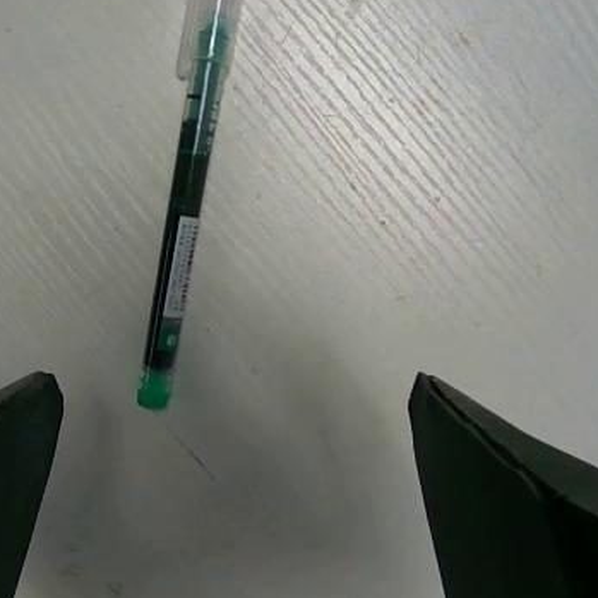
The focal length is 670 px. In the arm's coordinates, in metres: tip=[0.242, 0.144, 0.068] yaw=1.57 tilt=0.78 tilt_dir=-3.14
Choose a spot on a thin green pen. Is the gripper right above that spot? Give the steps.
Thin green pen: at (182, 249)
Where the gripper would land: (242, 350)
Error right in the image ≈ -0.017 m
Error up in the image ≈ 0.030 m
Image right, in the arm's axes = (cos(yaw), sin(yaw)) = (cos(1.57), sin(1.57)) = (0.001, 1.000)
Image up, in the arm's axes = (-sin(yaw), cos(yaw)) = (-1.000, 0.001)
Move = error right × image right + error up × image up = -0.017 × (0.001, 1.000) + 0.030 × (-1.000, 0.001) = (-0.030, -0.017) m
New position = tip + move = (0.242, 0.144) + (-0.030, -0.017) = (0.212, 0.127) m
Length of the move = √((-0.030)² + (-0.017)²) = 0.034 m
Lined up (within 0.02 m)? 0.034 ≥ 0.02, so no
